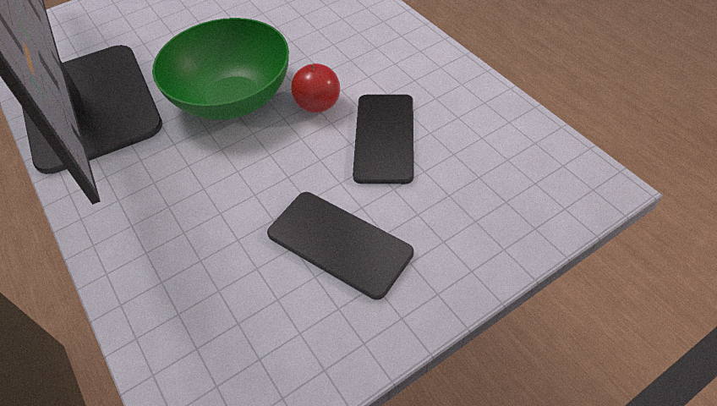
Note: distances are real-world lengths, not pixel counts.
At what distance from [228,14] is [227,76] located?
16.2 cm

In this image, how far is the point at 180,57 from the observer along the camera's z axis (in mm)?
788

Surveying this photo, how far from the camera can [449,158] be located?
70.0 cm

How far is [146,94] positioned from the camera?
2.591 feet

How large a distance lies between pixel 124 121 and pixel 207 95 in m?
0.117

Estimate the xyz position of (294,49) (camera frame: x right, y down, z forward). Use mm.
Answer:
(-97, -234, 850)

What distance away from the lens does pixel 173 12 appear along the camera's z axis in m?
0.927

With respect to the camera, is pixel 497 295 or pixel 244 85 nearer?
pixel 497 295

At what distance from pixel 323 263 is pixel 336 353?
101mm

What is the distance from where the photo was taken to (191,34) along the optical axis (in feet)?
2.594

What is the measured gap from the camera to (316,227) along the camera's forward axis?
2.091ft

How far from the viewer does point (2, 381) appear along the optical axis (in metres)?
1.048

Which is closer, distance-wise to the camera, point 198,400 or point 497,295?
point 198,400

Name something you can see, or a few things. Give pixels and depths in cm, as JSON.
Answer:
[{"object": "monitor", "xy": [95, 94], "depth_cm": 79.6}, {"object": "phone", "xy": [342, 244], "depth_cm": 62.1}, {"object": "bowl", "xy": [222, 68], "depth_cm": 81.7}]

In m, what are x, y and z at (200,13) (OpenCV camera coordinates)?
(-0.260, -0.312, 0.920)

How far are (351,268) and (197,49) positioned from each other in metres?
0.420

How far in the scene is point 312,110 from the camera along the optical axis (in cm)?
73.8
